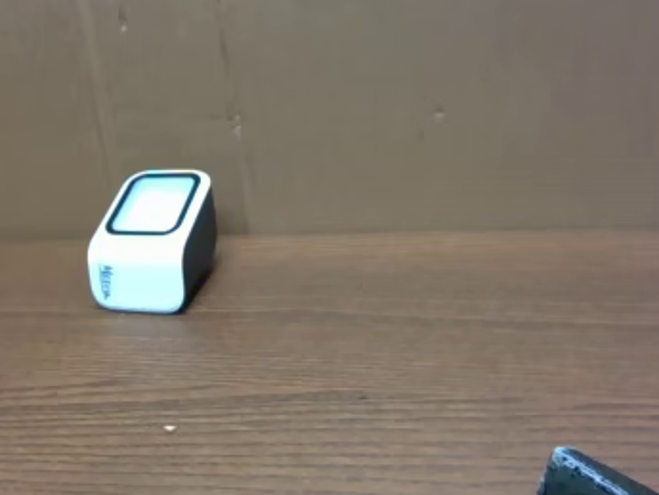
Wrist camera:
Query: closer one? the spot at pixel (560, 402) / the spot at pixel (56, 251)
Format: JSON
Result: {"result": "spot at pixel (560, 402)"}
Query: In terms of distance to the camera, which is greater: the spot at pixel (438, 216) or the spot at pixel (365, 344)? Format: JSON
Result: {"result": "spot at pixel (438, 216)"}
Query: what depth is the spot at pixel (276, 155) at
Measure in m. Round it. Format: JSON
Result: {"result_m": 0.62}
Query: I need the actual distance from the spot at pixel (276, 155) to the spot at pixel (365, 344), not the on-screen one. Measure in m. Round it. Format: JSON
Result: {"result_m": 0.24}
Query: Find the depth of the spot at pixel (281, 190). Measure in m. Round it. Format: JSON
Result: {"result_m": 0.64}
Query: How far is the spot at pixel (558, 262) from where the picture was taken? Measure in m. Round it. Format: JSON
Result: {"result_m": 0.56}
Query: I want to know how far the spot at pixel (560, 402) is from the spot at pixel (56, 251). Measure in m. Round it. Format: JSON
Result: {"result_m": 0.51}
